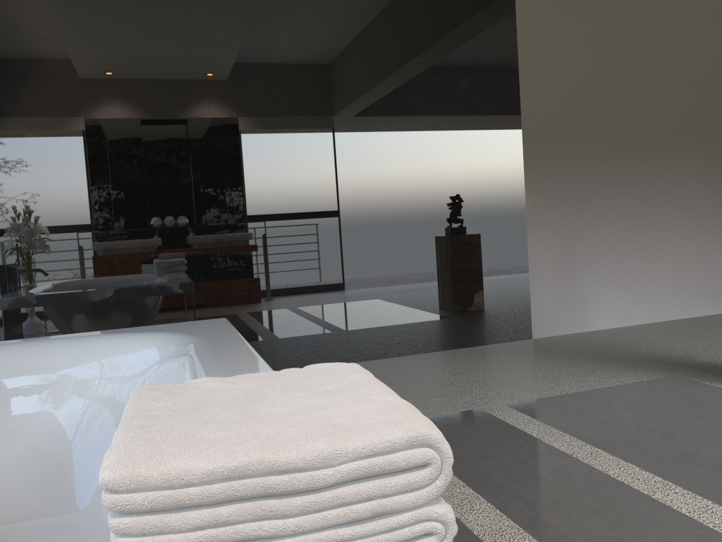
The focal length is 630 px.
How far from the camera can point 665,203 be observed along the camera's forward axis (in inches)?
177

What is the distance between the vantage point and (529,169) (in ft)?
13.6

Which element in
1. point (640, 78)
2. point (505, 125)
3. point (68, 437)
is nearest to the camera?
point (68, 437)

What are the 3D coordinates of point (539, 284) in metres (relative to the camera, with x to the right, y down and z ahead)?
(1.20, 0.13, 4.20)

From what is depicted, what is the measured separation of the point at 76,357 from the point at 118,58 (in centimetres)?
193

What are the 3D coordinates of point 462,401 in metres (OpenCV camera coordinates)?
(0.46, 0.62, 2.84)

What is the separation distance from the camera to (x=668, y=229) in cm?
451

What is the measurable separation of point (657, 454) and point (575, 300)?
2.31m

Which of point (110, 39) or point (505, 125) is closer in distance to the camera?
point (110, 39)

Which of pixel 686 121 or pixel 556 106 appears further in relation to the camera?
pixel 686 121

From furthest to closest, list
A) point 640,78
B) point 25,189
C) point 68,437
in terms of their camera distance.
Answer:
1. point 640,78
2. point 25,189
3. point 68,437

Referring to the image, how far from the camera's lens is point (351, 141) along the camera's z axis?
376 cm

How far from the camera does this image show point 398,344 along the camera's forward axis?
390 cm

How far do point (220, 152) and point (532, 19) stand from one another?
7.33ft

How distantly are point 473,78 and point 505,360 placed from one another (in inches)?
70.4

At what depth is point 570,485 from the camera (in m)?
1.88

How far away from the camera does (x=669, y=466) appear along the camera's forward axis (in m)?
1.97

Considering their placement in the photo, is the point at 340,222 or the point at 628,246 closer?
the point at 340,222

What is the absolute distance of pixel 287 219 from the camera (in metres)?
3.65

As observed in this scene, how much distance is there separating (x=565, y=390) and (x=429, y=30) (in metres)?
2.32

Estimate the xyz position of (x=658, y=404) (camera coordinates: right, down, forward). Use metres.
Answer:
(1.24, 0.58, 2.61)

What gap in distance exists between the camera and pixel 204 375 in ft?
4.78

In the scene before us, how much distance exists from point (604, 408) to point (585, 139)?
2279 millimetres
